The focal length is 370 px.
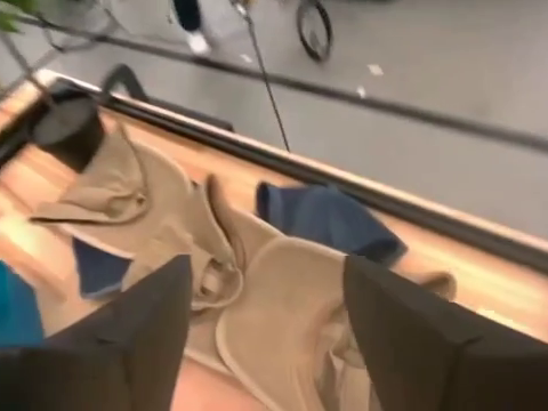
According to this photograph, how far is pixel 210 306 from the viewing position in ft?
1.351

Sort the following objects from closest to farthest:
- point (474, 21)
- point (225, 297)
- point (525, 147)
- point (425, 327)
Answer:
point (425, 327), point (225, 297), point (525, 147), point (474, 21)

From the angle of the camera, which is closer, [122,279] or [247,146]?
[122,279]

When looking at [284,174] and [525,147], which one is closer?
[284,174]

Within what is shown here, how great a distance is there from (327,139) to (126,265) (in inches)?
55.34

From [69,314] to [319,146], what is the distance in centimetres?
139.6

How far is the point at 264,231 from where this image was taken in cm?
40.4

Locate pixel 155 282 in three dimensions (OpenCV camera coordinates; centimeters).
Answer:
(-2.6, 1.7, 7.9)

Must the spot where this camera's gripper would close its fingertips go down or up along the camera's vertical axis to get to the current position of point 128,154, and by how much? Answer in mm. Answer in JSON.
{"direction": "up", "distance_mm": 92}

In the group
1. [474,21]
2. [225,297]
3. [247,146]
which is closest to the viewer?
[225,297]

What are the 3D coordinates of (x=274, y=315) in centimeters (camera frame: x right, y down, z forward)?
(0.0, 11.8, 39.5)

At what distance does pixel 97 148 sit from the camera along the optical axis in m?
0.574

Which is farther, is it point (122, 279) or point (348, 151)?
point (348, 151)

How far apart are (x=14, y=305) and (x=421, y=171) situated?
4.892 feet

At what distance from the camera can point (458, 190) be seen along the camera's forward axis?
1.498 metres

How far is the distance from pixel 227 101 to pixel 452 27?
124.3 cm

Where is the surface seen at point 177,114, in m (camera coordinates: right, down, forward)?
(-0.174, -0.163, 0.650)

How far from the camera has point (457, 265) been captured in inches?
17.38

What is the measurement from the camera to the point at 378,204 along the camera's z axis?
0.484 metres

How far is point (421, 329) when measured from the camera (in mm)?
72

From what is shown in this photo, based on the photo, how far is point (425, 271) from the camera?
443mm

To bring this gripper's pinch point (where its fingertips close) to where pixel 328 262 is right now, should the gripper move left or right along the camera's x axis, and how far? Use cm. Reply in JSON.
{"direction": "right", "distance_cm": 5.5}

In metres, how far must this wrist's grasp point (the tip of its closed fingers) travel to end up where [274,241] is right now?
0.283

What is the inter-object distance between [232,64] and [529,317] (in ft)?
6.808

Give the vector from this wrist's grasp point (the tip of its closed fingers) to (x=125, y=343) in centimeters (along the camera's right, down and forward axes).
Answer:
(-2.2, 0.2, -5.4)

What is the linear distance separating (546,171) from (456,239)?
1.333 meters

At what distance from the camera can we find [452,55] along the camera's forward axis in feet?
6.298
